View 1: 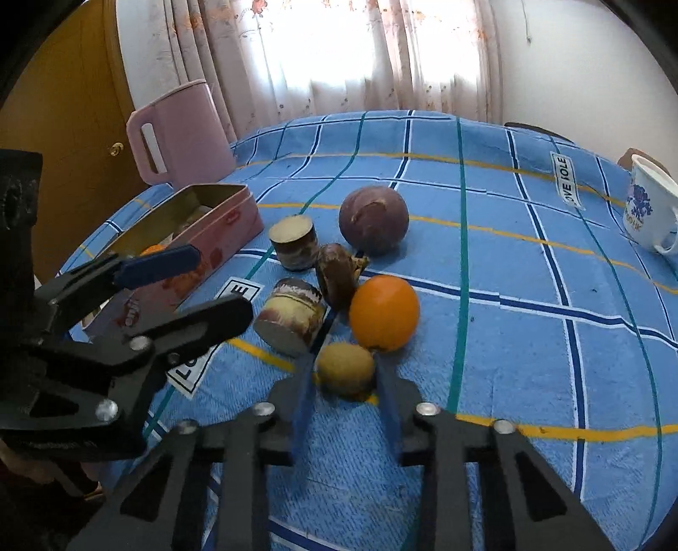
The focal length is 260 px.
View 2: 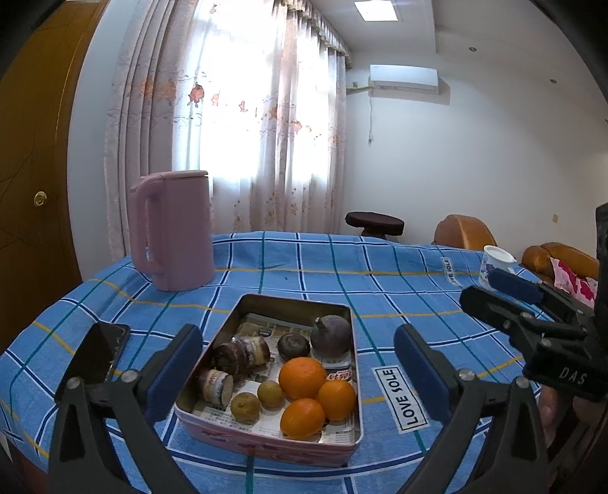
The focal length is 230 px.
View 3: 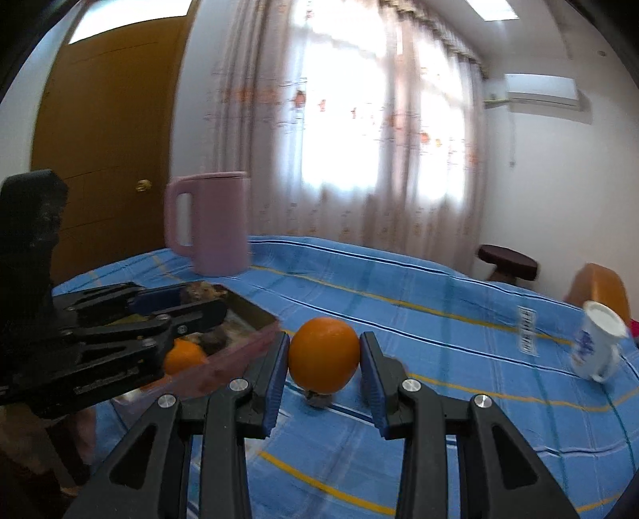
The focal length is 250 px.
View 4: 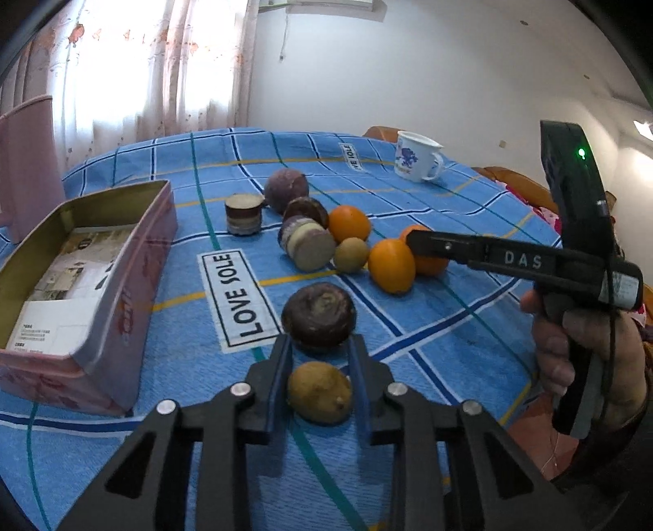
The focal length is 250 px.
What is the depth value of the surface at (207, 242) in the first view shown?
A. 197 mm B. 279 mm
A. 197 mm

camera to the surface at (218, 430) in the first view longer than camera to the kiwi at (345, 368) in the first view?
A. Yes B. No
B. No

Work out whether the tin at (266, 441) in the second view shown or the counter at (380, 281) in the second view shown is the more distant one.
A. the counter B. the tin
A. the counter

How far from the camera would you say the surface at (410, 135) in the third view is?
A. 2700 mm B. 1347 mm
B. 1347 mm

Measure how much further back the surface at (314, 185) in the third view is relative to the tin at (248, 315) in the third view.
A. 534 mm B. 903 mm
B. 903 mm

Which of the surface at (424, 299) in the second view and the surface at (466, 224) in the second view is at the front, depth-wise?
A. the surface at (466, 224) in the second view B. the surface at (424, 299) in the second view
B. the surface at (424, 299) in the second view

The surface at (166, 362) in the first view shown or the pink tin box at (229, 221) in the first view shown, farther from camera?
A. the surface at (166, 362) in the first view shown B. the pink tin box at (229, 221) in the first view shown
B. the pink tin box at (229, 221) in the first view shown

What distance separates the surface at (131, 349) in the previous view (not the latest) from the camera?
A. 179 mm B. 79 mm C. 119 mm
B. 79 mm

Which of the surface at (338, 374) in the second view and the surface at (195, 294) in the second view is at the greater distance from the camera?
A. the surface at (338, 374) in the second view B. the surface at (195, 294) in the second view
B. the surface at (195, 294) in the second view

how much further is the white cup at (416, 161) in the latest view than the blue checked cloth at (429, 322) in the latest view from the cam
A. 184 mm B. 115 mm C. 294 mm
C. 294 mm

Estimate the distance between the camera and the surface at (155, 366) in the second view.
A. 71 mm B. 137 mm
A. 71 mm

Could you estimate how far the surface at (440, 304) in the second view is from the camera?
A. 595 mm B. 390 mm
B. 390 mm

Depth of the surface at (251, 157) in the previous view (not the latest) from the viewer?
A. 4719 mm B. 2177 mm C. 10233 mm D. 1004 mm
D. 1004 mm

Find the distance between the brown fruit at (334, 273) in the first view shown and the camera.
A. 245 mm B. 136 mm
B. 136 mm

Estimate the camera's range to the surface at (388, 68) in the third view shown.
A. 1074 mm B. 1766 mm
A. 1074 mm

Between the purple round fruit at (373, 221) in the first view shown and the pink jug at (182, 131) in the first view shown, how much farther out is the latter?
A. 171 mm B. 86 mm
A. 171 mm

